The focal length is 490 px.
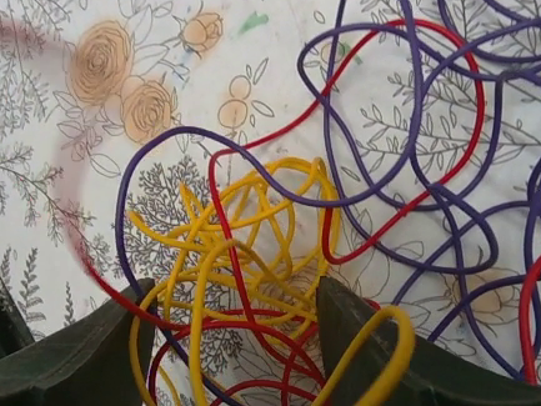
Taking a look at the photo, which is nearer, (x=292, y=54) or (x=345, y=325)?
(x=345, y=325)

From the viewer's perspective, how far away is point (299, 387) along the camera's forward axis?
0.518ft

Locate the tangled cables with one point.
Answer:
[365,171]

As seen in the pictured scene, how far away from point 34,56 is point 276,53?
140mm

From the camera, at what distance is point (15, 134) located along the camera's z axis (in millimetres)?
243

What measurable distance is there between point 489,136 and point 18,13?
0.789ft

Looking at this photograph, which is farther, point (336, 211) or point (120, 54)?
point (120, 54)

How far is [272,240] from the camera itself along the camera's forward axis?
16.9cm

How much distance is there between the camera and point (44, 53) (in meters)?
0.24

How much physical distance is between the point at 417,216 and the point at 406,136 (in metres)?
0.03

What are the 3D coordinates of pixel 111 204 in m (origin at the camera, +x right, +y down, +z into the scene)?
(-0.068, 0.001, 0.206)

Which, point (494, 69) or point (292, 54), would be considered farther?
point (292, 54)

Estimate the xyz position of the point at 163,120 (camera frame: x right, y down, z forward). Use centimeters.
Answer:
(-4.4, -3.3, 20.0)

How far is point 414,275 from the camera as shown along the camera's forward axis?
147mm

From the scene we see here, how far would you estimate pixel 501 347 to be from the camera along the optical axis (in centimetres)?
13.4

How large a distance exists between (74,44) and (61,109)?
0.104 ft

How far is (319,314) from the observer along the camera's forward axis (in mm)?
142

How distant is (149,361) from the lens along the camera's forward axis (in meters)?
0.13
